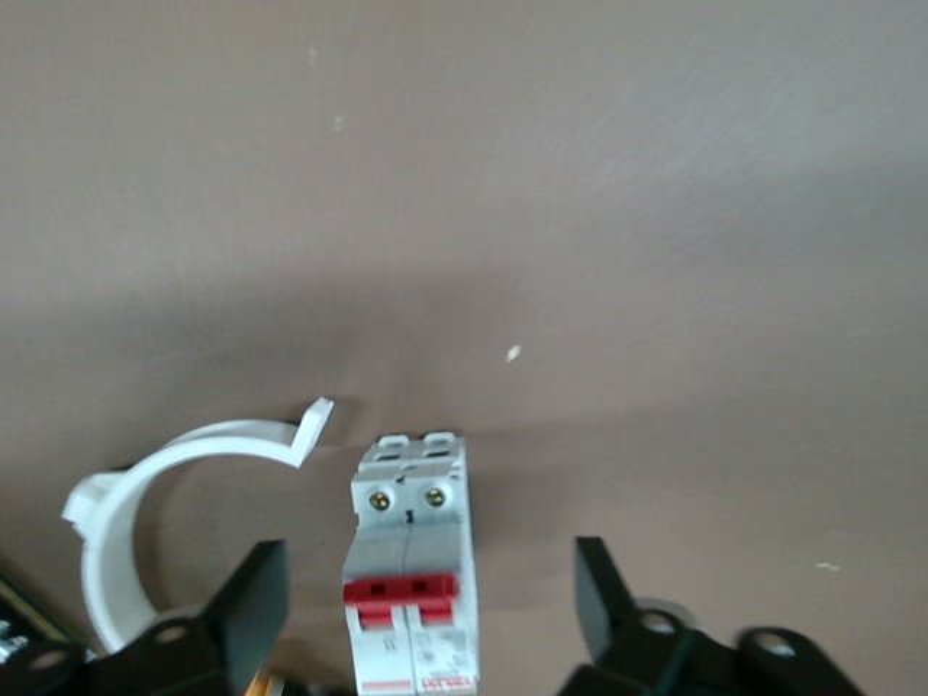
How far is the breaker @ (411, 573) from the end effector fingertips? Around 0.009 m, I'd say.
